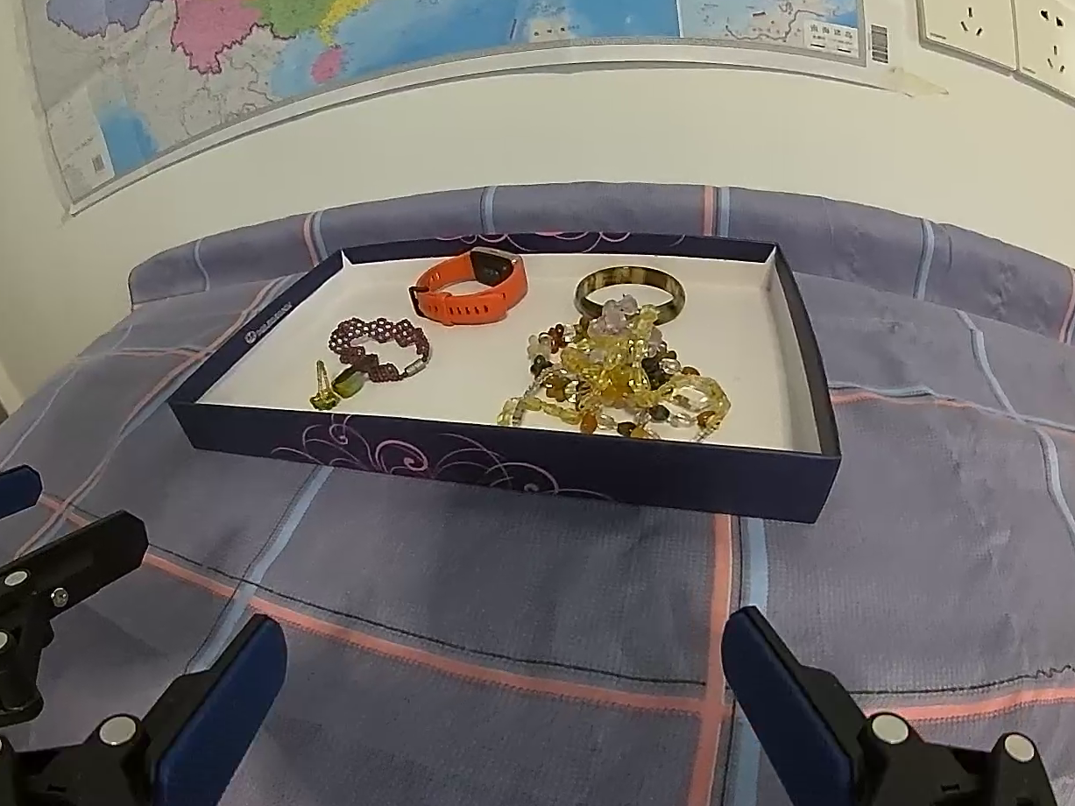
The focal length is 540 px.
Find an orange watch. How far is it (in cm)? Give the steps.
Position in the image: (491, 267)
Edges: (412, 300), (525, 275)
Apparent span = √((525 - 412)² + (300 - 275)²) = 116 px
Actual span ≈ 6.7 cm
Distance from the camera = focal length × actual span / apparent span = 540 × 6.7 / 116 = 31.2 cm
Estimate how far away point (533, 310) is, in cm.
29.6
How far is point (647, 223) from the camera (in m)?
0.343
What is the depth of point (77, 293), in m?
0.631
